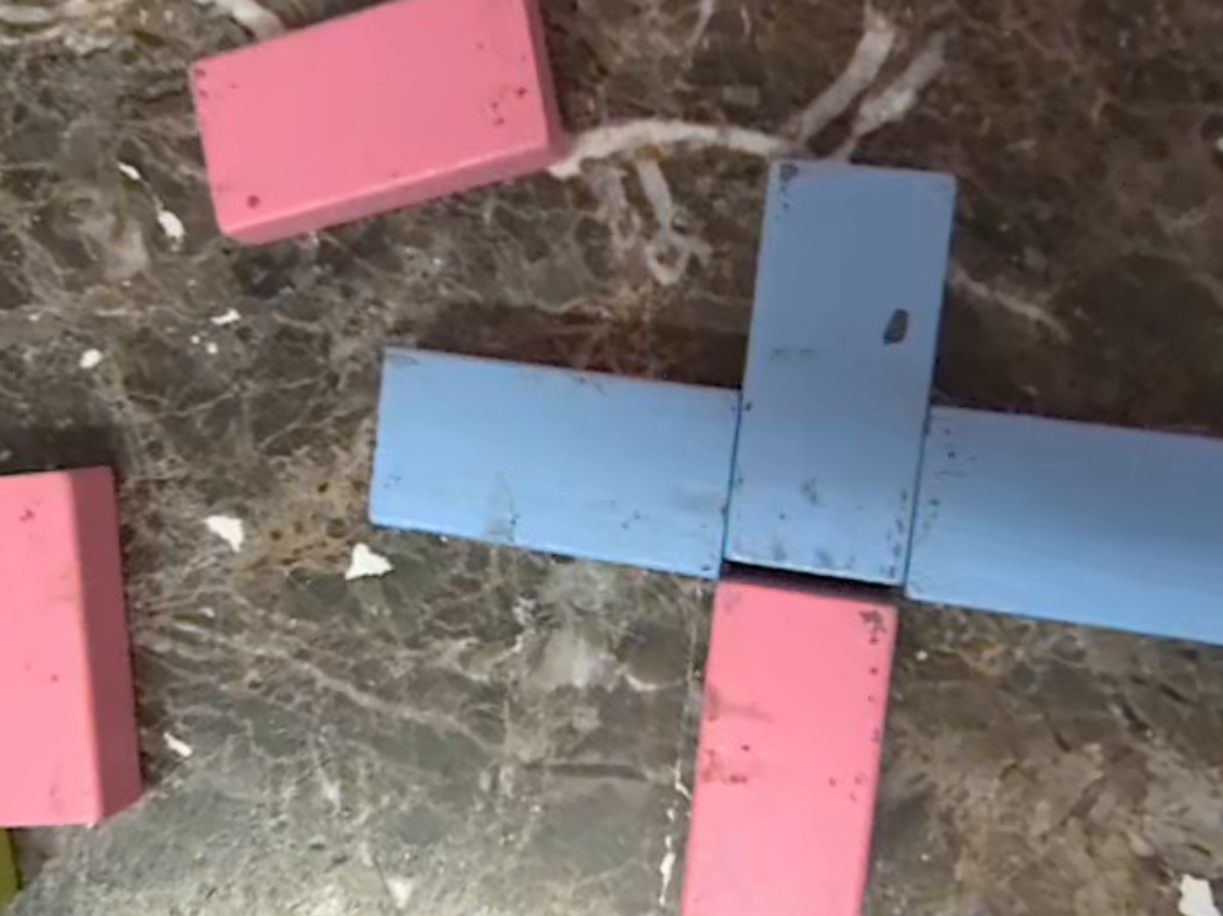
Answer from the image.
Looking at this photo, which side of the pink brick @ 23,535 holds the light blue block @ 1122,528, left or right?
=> Right.
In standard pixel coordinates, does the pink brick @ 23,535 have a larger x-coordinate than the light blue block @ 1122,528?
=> No.
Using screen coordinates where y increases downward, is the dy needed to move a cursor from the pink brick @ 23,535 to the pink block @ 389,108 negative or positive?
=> Negative.
